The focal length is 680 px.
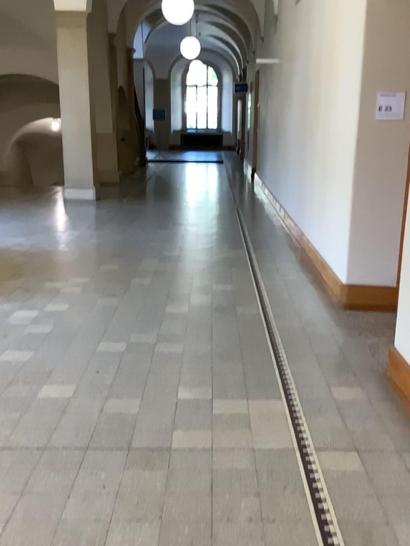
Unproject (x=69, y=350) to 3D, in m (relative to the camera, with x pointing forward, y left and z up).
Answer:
(4.51, 0.91, -0.52)

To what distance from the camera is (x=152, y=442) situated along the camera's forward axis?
10.7ft

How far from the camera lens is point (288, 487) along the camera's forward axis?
2.87 meters

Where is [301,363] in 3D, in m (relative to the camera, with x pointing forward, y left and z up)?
(4.31, -0.62, -0.58)

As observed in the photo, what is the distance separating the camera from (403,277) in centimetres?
387

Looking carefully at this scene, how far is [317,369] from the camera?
4.22m

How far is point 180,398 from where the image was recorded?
380 cm

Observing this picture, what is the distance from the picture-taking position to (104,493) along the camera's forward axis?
2815 mm

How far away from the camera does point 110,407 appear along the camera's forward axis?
12.1 ft

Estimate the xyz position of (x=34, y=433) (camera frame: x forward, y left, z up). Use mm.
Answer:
(3379, 859, -808)

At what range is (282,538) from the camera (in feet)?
8.27

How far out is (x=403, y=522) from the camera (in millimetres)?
2612
